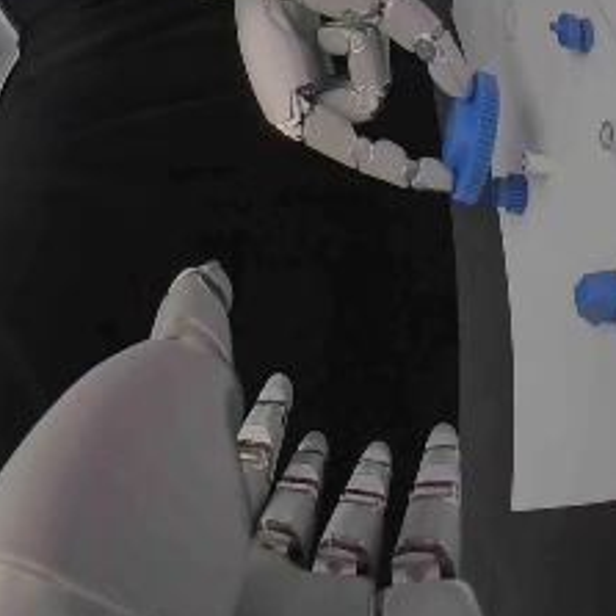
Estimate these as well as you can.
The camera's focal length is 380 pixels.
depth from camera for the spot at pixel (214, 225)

around 71.1 cm

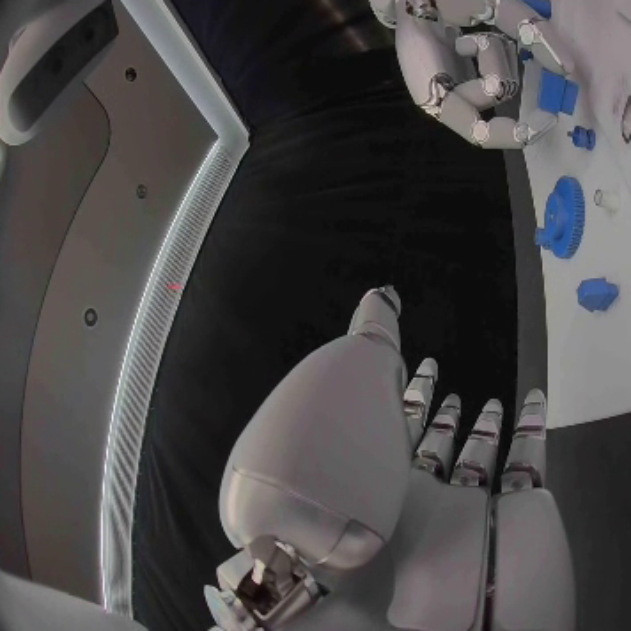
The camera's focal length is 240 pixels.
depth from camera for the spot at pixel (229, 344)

around 92.1 cm

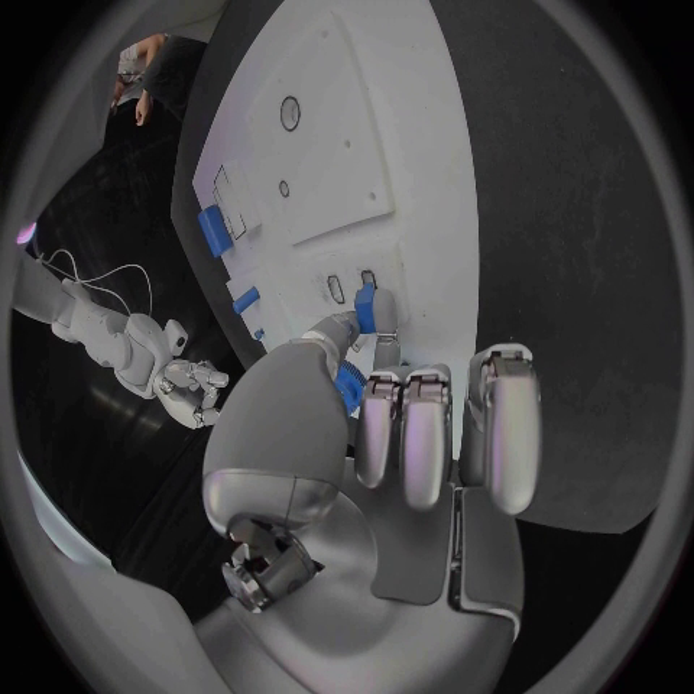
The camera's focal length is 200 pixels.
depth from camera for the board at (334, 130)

around 9.1 cm

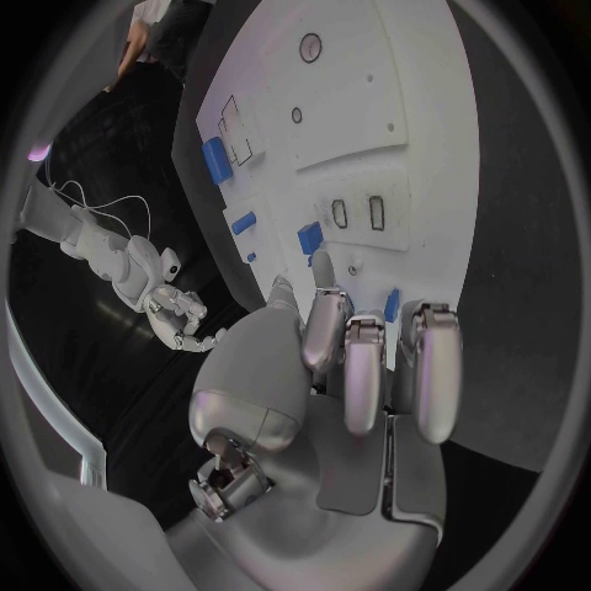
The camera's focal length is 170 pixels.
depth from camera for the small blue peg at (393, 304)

around 13.9 cm

